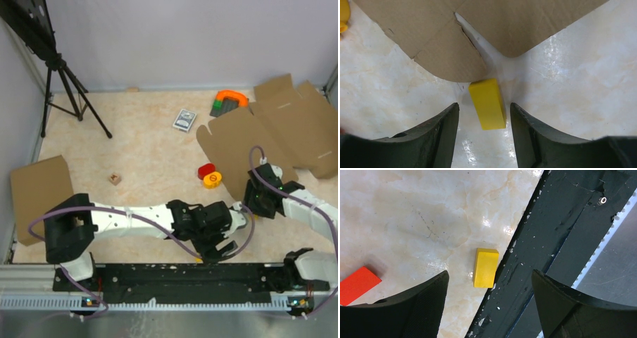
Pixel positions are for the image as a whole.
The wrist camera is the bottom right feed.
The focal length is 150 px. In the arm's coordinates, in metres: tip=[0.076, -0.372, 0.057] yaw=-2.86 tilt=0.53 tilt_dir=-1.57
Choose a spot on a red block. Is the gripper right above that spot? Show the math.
Red block: pixel (357, 284)
Going straight down, the gripper lands at: (486, 259)
Error right in the picture ~ -0.142 m
Error up in the picture ~ -0.018 m
Picture right, in the arm's axes = (cos(yaw), sin(yaw)) = (cos(-2.86), sin(-2.86)) = (-0.961, -0.278)
Picture up, in the arm's axes = (-sin(yaw), cos(yaw)) = (0.278, -0.961)
Move = error right * picture right + error up * picture up = -0.142 * (-0.961, -0.278) + (-0.018) * (0.278, -0.961) = (0.131, 0.057) m
Target = tip + move = (0.076, -0.372) + (0.131, 0.057) = (0.207, -0.315) m
Length of the move = sqrt(0.131**2 + 0.057**2) = 0.143 m
Lined up (within 0.02 m)? 0.143 >= 0.02, so no
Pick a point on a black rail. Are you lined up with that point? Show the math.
Black rail: pixel (550, 240)
Going straight down, the gripper lands at: (486, 259)
Error right in the picture ~ 0.086 m
Error up in the picture ~ 0.019 m
Picture right, in the arm's axes = (cos(yaw), sin(yaw)) = (cos(-2.86), sin(-2.86)) = (-0.961, -0.278)
Picture up, in the arm's axes = (-sin(yaw), cos(yaw)) = (0.278, -0.961)
Move = error right * picture right + error up * picture up = 0.086 * (-0.961, -0.278) + 0.019 * (0.278, -0.961) = (-0.077, -0.042) m
Target = tip + move = (0.076, -0.372) + (-0.077, -0.042) = (-0.001, -0.414) m
Length of the move = sqrt((-0.077)**2 + (-0.042)**2) = 0.088 m
Lined up (within 0.02 m)? 0.088 >= 0.02, so no
